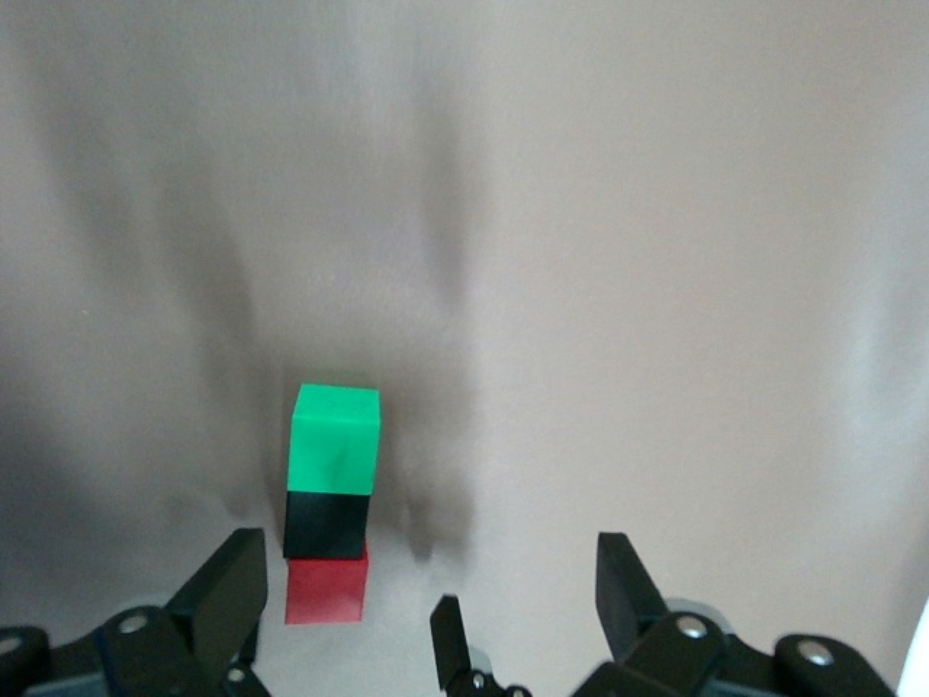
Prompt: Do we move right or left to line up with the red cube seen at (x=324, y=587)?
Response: Left

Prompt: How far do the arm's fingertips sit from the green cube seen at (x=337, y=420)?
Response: 0.076 meters

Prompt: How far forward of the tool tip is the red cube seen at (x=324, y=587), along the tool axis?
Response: 0.073 meters

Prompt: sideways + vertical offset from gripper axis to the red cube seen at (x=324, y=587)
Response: 0.052 meters left, 0.045 meters down

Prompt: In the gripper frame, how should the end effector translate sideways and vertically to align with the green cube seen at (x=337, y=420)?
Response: 0.040 meters left, 0.032 meters up

